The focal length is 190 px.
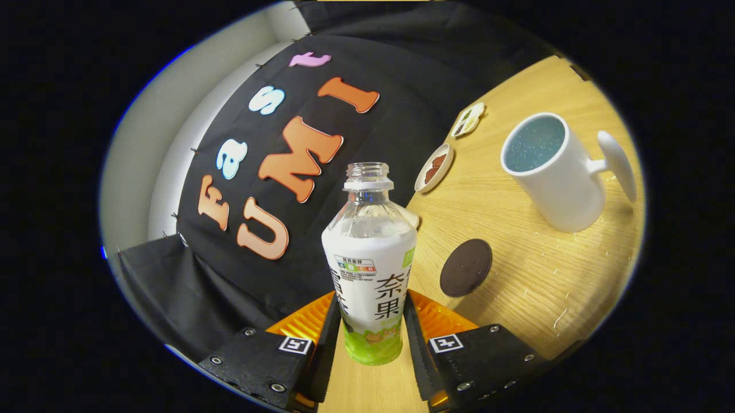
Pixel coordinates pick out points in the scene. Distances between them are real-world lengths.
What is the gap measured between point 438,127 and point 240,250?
1.198 meters

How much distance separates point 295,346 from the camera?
0.062 meters

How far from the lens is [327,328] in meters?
0.091

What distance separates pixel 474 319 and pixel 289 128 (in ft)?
3.134

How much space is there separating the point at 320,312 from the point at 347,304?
0.022 metres

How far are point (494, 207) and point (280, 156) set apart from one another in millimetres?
825

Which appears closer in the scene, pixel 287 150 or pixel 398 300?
pixel 398 300

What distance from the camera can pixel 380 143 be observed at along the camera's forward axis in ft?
2.434

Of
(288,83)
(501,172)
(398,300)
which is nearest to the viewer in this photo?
(398,300)

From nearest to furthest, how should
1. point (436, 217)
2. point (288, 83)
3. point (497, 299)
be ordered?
point (497, 299) → point (436, 217) → point (288, 83)

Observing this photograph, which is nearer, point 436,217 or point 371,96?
point 436,217

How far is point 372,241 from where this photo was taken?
9.2 cm

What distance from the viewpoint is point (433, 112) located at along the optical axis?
0.727 m

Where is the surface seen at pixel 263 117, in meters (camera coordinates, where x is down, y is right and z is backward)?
(-0.562, -0.558, -0.715)

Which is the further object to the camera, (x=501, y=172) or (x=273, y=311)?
(x=273, y=311)

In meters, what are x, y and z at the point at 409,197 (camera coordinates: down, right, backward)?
(-0.079, 0.150, -0.772)

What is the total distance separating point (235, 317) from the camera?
60.6 cm

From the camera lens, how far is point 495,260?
19.6 centimetres

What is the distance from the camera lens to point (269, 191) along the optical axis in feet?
2.475

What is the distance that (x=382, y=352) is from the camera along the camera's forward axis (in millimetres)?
120

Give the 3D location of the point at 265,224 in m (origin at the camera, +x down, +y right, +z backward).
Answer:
(0.056, -0.503, -0.776)

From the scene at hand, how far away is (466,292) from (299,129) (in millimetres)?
883

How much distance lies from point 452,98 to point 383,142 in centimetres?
48.4
